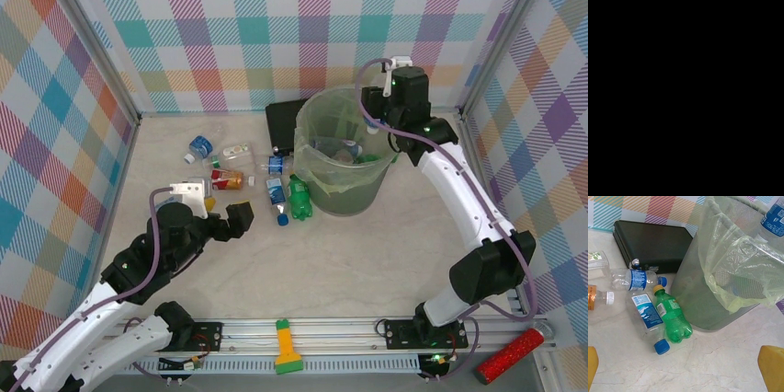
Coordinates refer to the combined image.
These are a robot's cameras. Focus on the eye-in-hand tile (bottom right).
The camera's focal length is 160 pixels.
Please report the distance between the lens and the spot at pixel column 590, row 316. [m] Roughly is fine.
0.35
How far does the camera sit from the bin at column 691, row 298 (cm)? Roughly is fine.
39
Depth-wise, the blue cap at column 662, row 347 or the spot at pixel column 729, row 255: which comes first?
spot at pixel column 729, row 255
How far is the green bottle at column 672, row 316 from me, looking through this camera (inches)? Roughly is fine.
15
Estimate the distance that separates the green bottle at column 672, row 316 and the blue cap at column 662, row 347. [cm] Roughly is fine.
8
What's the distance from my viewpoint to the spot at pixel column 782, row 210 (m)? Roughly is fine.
0.35
